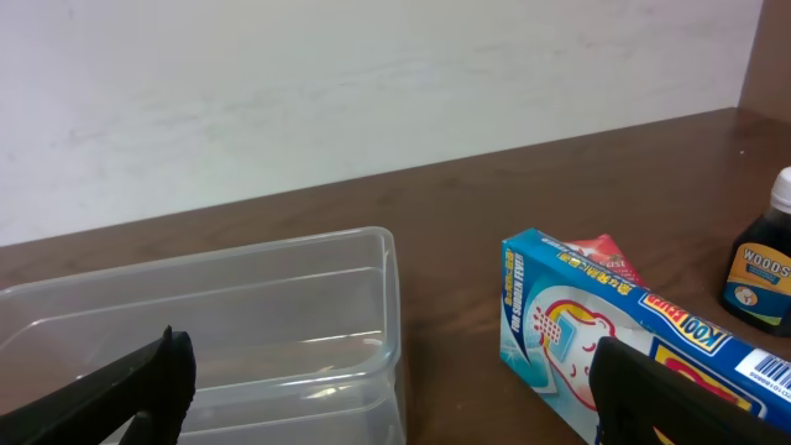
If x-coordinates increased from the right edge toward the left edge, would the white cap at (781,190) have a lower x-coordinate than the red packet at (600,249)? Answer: yes
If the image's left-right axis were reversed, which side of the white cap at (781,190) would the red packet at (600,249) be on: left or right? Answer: right
